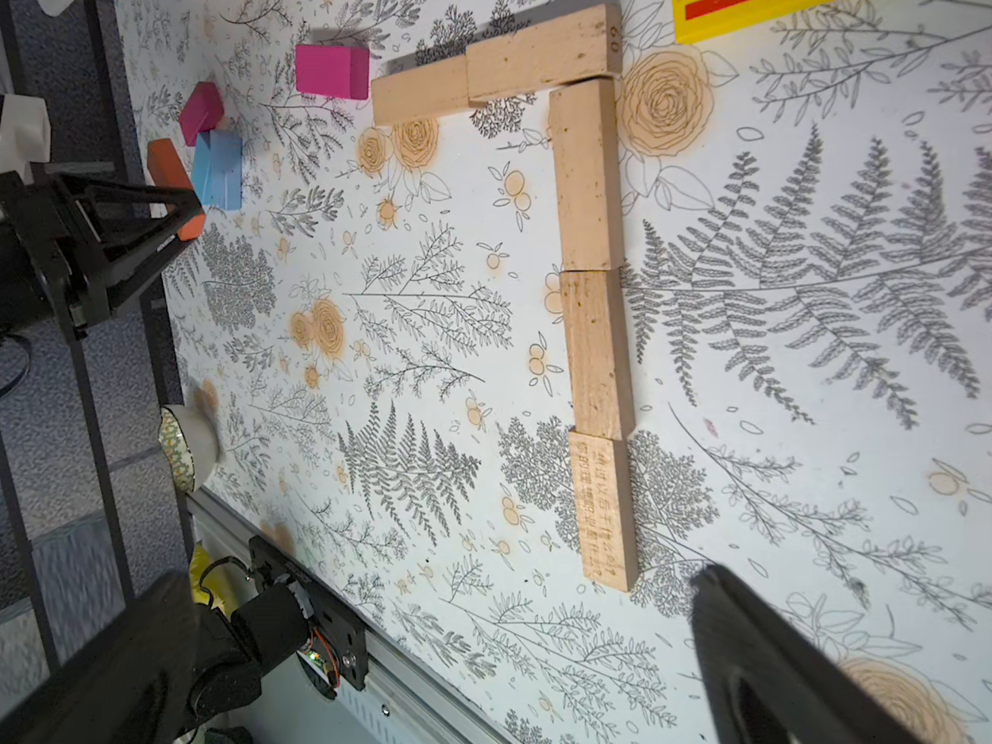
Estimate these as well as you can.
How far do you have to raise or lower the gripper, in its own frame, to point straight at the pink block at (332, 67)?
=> Up by 0.057 m
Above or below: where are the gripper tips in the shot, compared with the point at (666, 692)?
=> Above
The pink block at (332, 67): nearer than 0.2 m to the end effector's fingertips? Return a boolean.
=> False
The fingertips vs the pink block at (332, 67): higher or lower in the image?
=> Lower
